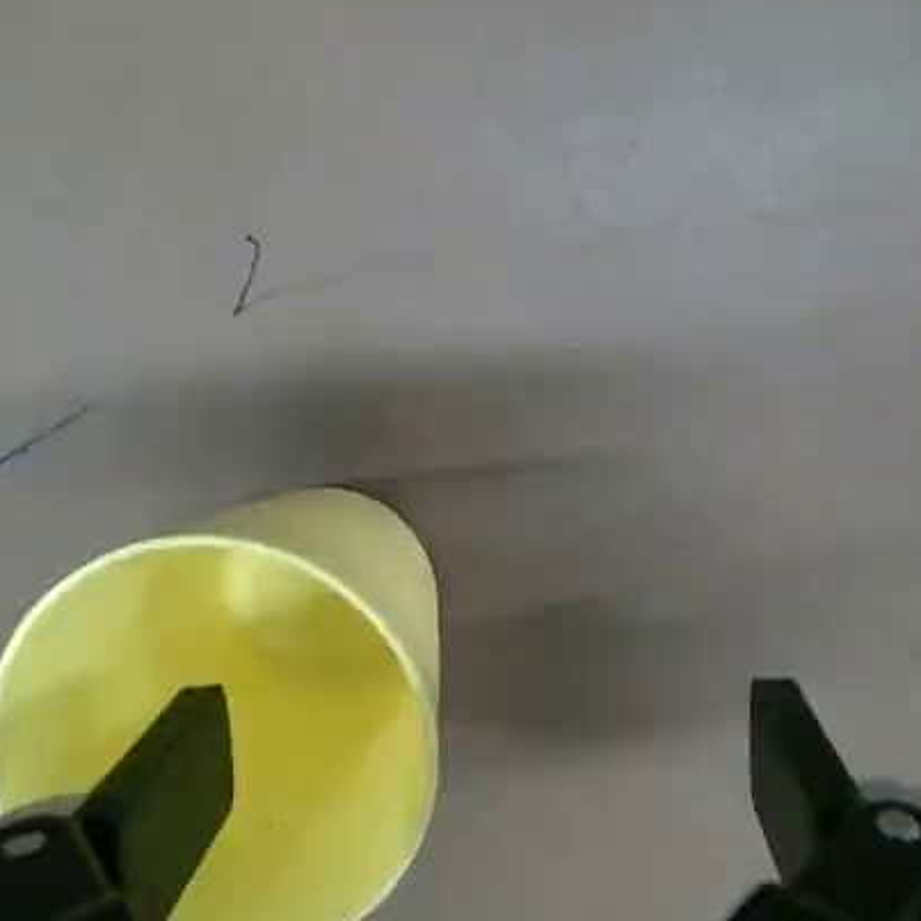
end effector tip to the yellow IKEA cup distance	9 centimetres
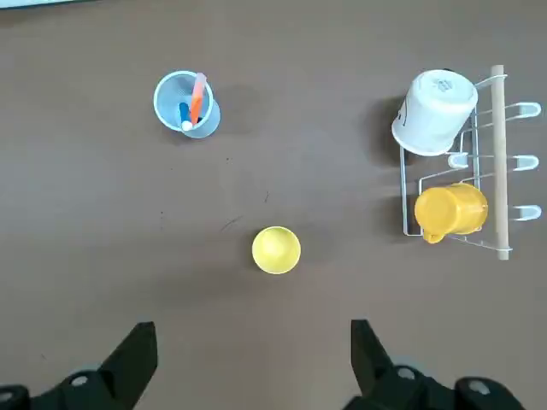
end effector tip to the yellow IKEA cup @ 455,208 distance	37 centimetres
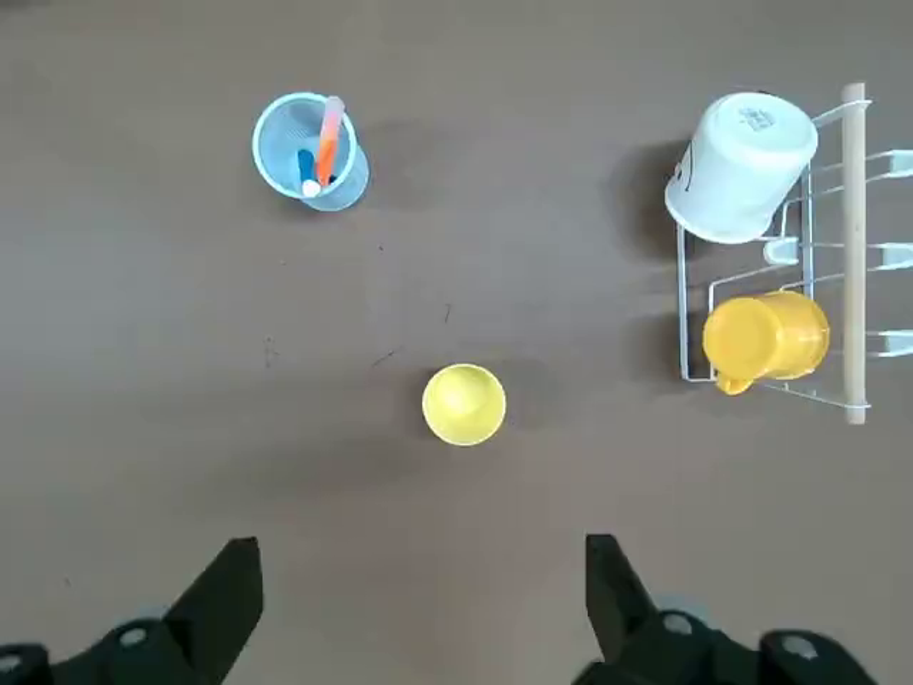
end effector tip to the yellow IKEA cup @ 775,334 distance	37 centimetres
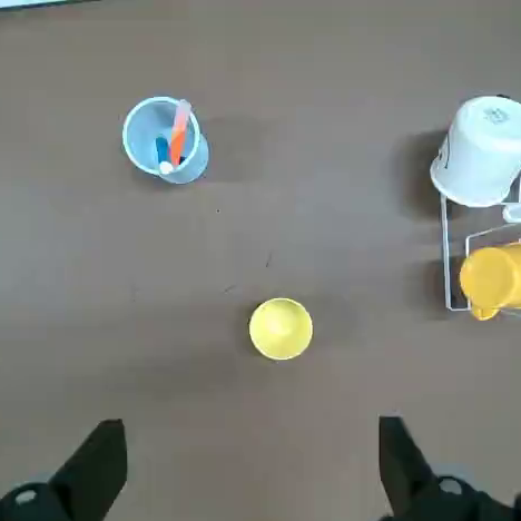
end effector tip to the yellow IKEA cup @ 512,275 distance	38 centimetres
